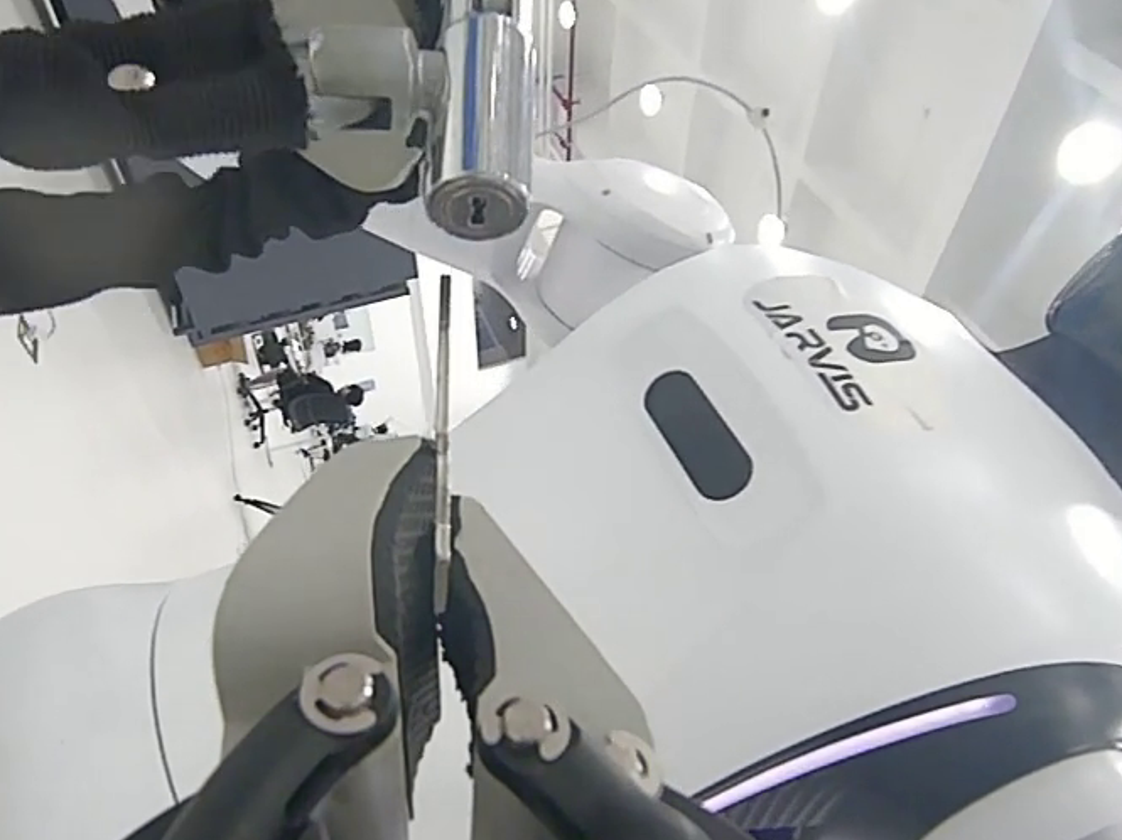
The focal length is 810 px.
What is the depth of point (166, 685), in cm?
36.1
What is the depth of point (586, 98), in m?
6.97
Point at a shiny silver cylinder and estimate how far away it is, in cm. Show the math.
Pixel: (488, 122)
Edges: (447, 86), (533, 94)
Size in the image = √((533 − 447)² + (94 − 86)²) = 86 px
Real size ≈ 1.4 cm
Depth = focal length × real size / size in the image = 810 × 1.4 / 86 = 13.2 cm
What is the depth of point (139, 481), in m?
3.03
